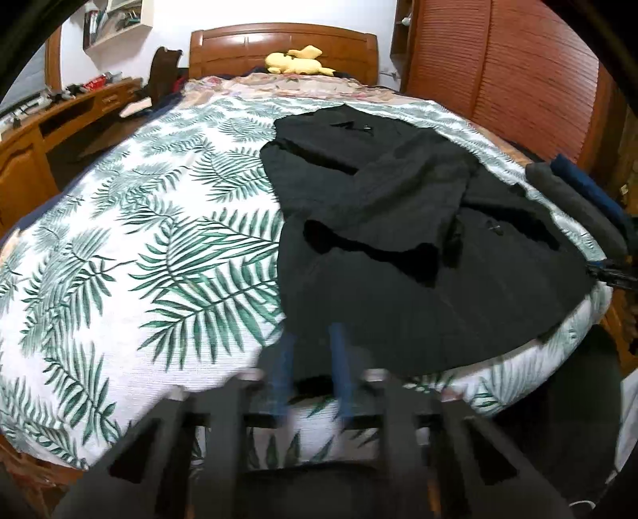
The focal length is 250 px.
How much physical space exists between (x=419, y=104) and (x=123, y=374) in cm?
125.4

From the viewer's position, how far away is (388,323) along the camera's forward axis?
12.5 centimetres

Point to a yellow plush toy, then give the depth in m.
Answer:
(299,62), 1.211 m

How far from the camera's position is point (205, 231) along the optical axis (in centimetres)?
20.1

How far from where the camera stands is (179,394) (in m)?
0.065

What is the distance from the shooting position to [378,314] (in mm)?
127

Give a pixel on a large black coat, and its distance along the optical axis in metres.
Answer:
(398,223), 0.186 metres

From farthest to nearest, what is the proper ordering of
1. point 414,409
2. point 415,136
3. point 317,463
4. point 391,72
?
point 391,72 → point 415,136 → point 317,463 → point 414,409

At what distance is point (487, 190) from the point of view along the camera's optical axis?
0.298 metres

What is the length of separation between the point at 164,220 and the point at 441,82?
5.432 feet

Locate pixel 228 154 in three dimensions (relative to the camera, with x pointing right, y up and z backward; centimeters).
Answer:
(-13.5, 18.2, -34.6)

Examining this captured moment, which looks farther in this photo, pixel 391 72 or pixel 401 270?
pixel 391 72

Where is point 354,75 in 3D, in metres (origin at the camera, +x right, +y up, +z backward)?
(0.323, 1.507, -1.464)

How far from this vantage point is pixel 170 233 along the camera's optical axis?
197mm

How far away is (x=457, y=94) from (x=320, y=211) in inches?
57.67

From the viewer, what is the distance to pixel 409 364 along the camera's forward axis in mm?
114

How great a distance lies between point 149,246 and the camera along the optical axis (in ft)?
0.592

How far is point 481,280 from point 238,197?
10.00 inches

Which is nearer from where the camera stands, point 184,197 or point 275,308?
point 275,308

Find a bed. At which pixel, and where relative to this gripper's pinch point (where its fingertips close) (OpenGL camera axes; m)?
(119, 260), offset (-0.165, 0.042, -0.032)
